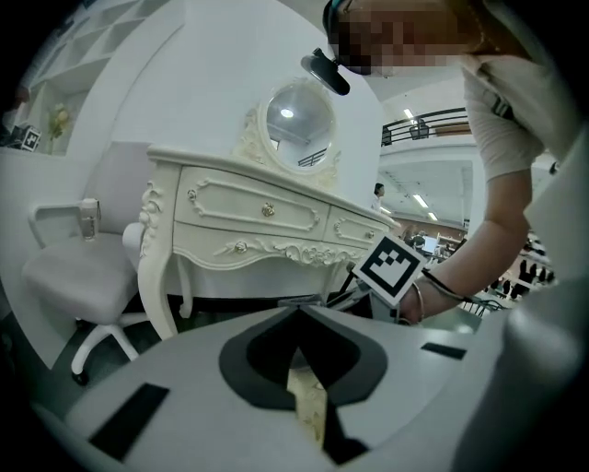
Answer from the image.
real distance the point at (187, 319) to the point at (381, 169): 4.241 meters
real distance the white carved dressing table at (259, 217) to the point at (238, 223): 0.048 meters
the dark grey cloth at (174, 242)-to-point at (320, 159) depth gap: not found
